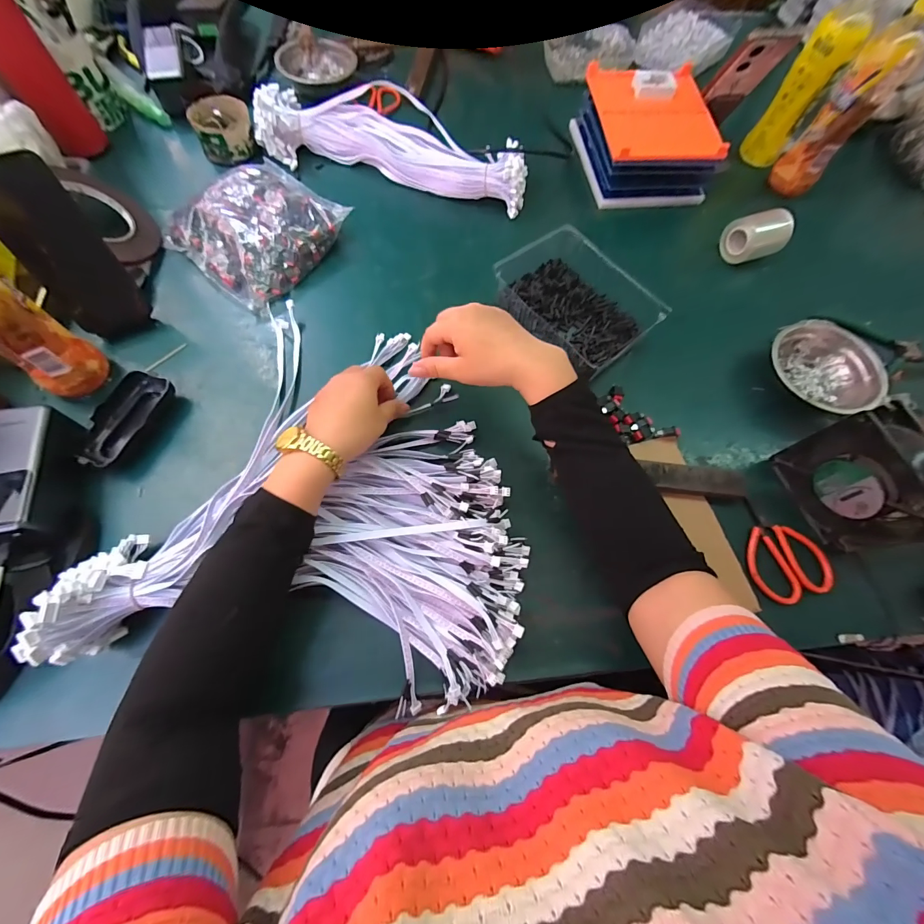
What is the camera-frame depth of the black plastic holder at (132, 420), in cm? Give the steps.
Opposite edges: (158, 376), (89, 466)
Actual span parallel to the image plane ≈ 12.2 cm
Span in the image = √((158 - 89)² + (466 - 376)²) = 113 px
Focal length ≈ 390 px
Depth = focal length × actual span / span in the image = 390 × 12.2 / 113 = 42.1 cm
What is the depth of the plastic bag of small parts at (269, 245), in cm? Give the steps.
Opposite edges: (295, 177), (210, 281)
Actual span parallel to the image plane ≈ 17.8 cm
Span in the image = √((295 - 210)² + (281 - 177)²) = 134 px
Depth = focal length × actual span / span in the image = 390 × 17.8 / 134 = 51.8 cm
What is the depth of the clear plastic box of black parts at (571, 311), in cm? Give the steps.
Opposite edges: (514, 251), (630, 350)
Actual span parallel to the image plane ≈ 19.4 cm
Span in the image = √((630 - 514)² + (350 - 251)²) = 153 px
Depth = focal length × actual span / span in the image = 390 × 19.4 / 153 = 49.5 cm
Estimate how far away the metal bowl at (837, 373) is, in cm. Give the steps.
Opposite edges: (773, 339), (888, 397)
Actual span parallel to the image plane ≈ 16.0 cm
Span in the image = √((888 - 773)² + (397 - 339)²) = 129 px
Depth = focal length × actual span / span in the image = 390 × 16.0 / 129 = 48.4 cm
